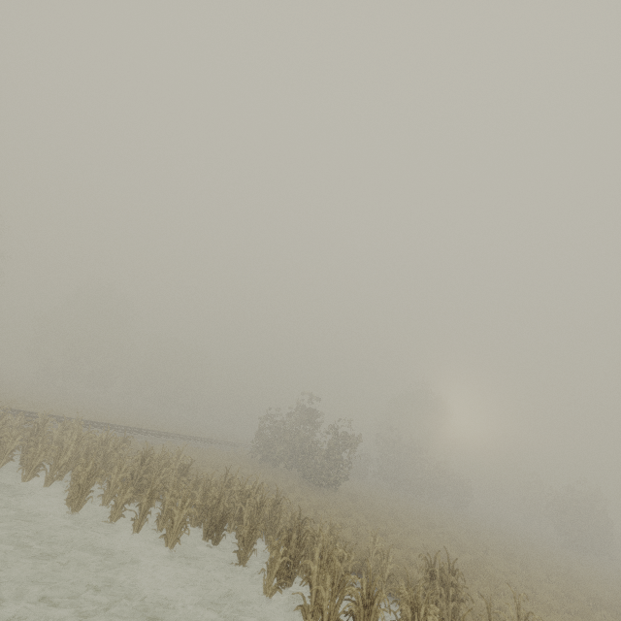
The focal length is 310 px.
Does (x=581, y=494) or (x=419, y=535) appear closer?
(x=419, y=535)

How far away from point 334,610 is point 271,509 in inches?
208

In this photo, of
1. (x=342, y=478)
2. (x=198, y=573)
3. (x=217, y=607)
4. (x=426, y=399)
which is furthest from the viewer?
(x=426, y=399)

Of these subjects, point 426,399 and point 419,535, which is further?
point 426,399

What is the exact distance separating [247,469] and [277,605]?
16342mm

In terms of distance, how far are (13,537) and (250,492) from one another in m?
6.36

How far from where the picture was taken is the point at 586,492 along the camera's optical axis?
35000 mm

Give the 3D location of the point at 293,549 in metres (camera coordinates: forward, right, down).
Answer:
(8.57, -0.47, 6.60)

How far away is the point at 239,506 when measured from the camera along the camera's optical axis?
11.4 meters

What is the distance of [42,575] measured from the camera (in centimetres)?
668

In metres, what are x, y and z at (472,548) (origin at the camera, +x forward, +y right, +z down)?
(18.42, 9.59, 14.13)

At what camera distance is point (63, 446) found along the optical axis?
13031 mm

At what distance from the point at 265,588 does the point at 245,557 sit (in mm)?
1495

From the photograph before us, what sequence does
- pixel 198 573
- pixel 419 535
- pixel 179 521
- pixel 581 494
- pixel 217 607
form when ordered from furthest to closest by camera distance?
1. pixel 581 494
2. pixel 419 535
3. pixel 179 521
4. pixel 198 573
5. pixel 217 607

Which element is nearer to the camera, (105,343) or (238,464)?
(238,464)

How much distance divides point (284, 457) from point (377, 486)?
58.9 ft

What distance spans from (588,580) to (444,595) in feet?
60.9

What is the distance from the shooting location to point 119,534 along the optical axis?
922 centimetres
